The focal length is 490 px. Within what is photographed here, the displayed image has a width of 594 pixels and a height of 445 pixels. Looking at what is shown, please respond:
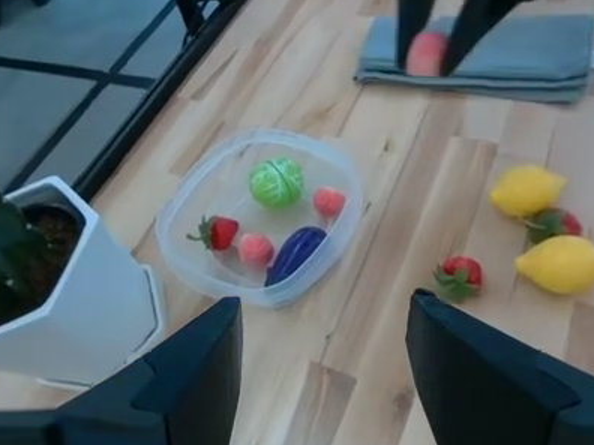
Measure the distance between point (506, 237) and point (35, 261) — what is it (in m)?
0.37

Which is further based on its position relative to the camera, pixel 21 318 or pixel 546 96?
pixel 546 96

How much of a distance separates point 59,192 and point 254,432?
0.24 meters

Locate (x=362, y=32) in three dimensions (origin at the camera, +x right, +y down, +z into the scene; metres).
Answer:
(0.082, -0.242, 0.625)

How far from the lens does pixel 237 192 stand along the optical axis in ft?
1.66

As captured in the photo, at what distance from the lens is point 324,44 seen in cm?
62.8

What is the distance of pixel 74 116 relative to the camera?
219.6 cm

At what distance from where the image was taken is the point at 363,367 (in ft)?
1.24

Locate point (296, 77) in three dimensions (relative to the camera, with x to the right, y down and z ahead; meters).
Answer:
(-0.002, -0.179, 0.602)

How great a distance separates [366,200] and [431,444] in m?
0.22

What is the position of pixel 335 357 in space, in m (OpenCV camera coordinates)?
(0.030, 0.108, 0.387)

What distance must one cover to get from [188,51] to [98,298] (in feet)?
1.42

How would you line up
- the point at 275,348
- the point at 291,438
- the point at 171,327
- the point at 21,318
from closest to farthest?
the point at 21,318
the point at 291,438
the point at 275,348
the point at 171,327

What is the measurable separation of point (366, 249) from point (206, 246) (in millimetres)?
150

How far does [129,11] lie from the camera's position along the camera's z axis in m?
2.66

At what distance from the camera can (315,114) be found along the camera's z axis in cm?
55.6

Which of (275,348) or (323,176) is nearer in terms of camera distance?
(275,348)

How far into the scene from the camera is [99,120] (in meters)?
2.13

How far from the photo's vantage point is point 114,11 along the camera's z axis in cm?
270.3

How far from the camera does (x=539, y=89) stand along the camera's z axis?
1.635ft

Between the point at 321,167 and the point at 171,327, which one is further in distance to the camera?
the point at 321,167

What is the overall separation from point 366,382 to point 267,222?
0.591ft

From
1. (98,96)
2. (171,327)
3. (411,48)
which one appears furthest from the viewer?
(98,96)
